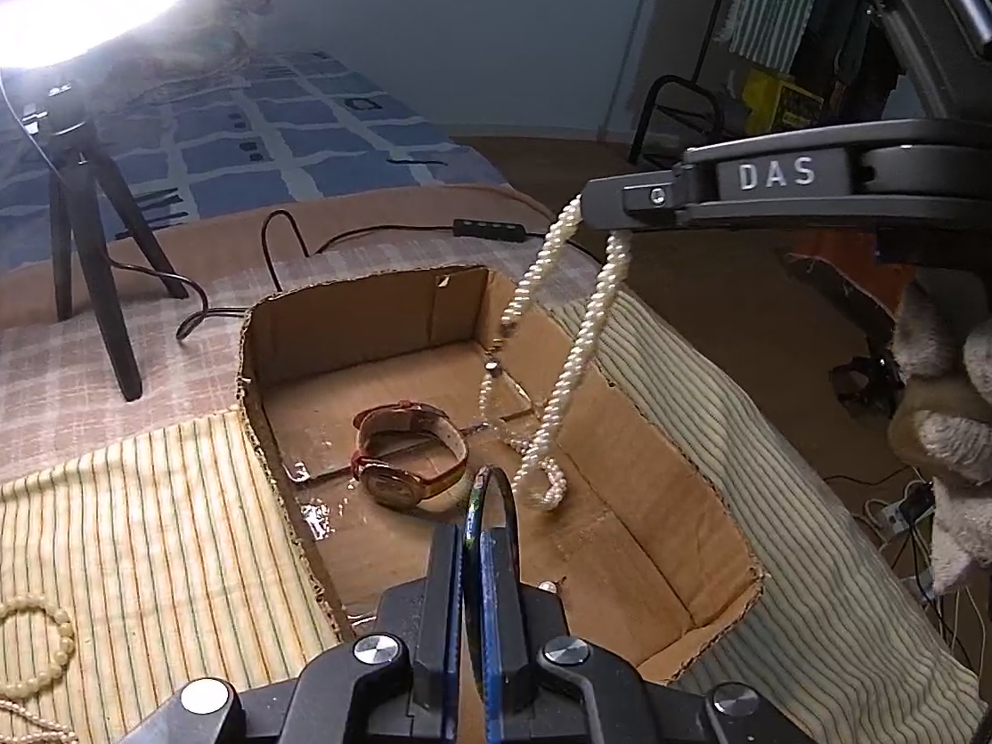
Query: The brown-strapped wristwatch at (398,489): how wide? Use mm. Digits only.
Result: 64
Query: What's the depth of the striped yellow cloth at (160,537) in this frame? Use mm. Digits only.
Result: 245
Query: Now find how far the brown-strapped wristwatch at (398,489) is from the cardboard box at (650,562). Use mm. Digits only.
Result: 138
